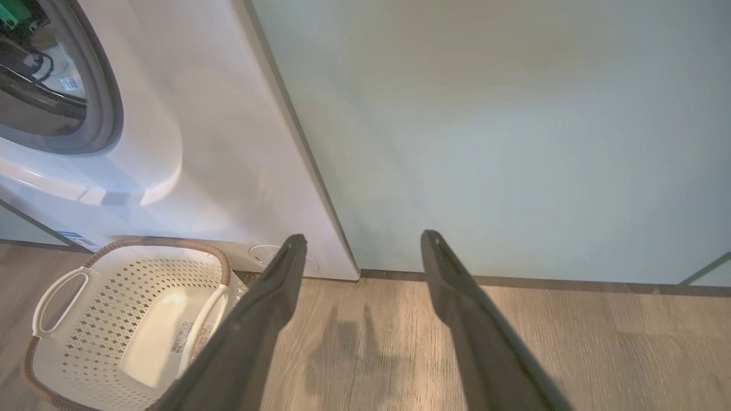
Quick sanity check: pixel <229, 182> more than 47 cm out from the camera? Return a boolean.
false

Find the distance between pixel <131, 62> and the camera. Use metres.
That's 0.21 m.

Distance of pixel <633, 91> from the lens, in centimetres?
16 cm, roughly.

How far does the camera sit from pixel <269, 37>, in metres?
It's roughly 0.16 m from the lens.

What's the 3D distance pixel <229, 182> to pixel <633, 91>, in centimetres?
About 33 cm apart.

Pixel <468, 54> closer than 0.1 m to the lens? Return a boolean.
false

